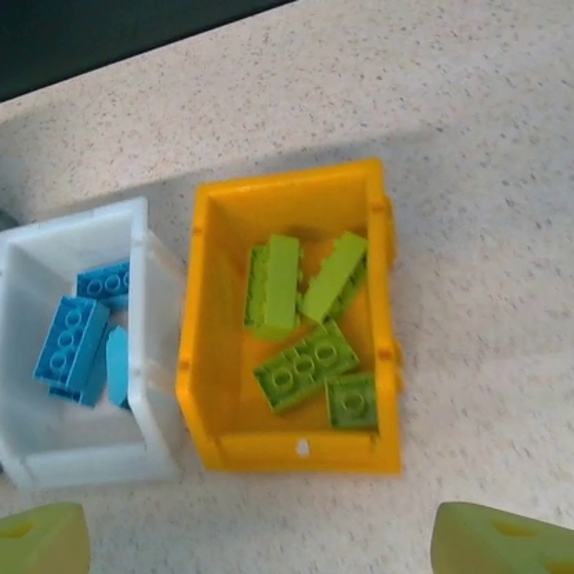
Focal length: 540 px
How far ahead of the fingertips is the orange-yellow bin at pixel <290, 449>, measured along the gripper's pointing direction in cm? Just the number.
18.4
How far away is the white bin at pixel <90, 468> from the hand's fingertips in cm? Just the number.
28.6
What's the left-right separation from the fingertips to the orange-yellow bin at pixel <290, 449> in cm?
right: 2.1
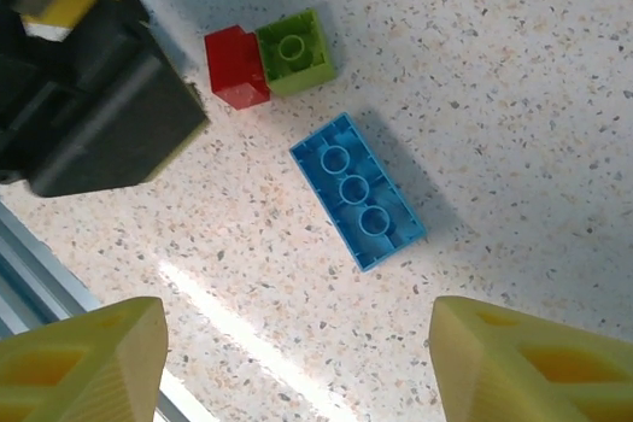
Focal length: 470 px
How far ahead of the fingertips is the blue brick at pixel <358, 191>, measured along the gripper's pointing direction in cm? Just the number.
11.1
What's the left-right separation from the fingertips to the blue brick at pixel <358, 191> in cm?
right: 2.9
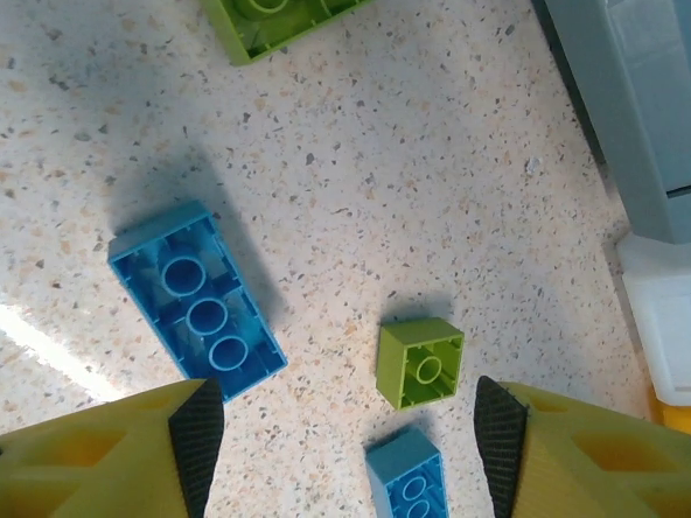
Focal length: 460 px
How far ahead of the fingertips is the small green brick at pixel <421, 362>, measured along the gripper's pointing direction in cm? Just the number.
8.0
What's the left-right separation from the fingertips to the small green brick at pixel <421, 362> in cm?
right: 3.1
